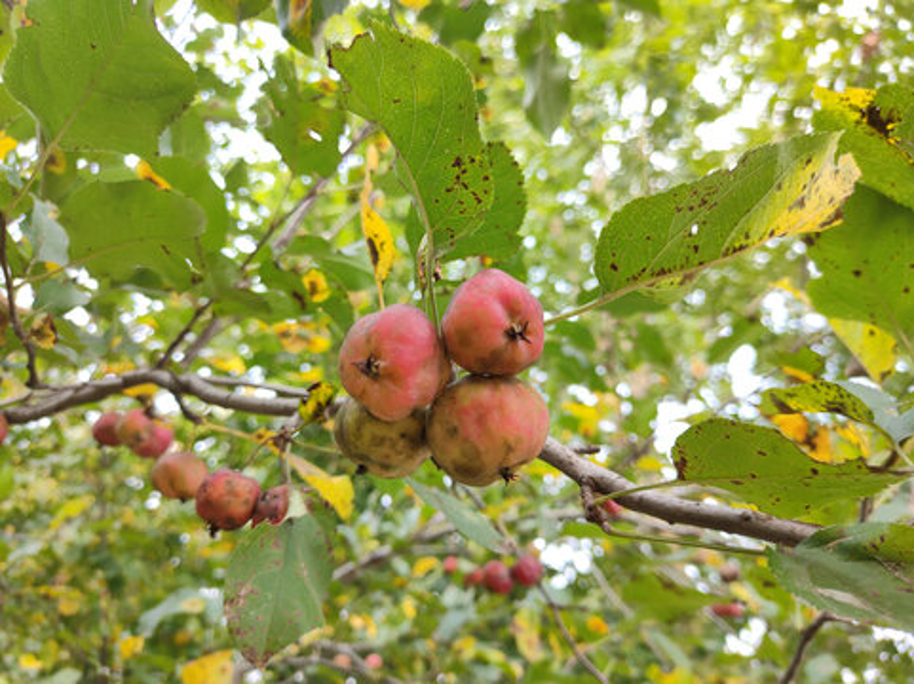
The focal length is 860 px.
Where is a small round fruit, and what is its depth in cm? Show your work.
Pixel: (487, 428)
Endpoints: (432, 449), (546, 407)
Apparent size = sqrt((546 - 432)^2 + (449 - 407)^2) = 121 px
Real size ≈ 2.9 cm
Distance from the camera = focal length * real size / apparent size = 860 * 2.9 / 121 = 20.6 cm
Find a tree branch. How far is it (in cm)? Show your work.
Pixel: (675, 502)
Endpoints: (540, 456), (804, 538)
Apparent size = sqrt((804 - 540)^2 + (538 - 456)^2) = 276 px
Real size ≈ 7.0 cm
Distance from the camera = focal length * real size / apparent size = 860 * 7.0 / 276 = 21.8 cm
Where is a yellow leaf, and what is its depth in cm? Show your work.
Pixel: (377, 234)
Endpoints: (371, 147), (380, 289)
Apparent size = sqrt((380 - 371)^2 + (289 - 147)^2) = 142 px
Real size ≈ 3.9 cm
Distance from the camera = focal length * real size / apparent size = 860 * 3.9 / 142 = 23.6 cm
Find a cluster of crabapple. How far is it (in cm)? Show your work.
Pixel: (430, 394)
Endpoints: (339, 445), (542, 331)
Apparent size = sqrt((542 - 339)^2 + (445 - 331)^2) = 233 px
Real size ≈ 5.6 cm
Distance from the camera = focal length * real size / apparent size = 860 * 5.6 / 233 = 20.7 cm
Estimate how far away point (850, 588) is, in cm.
19.4
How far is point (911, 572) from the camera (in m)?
0.197
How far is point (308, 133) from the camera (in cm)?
34.3
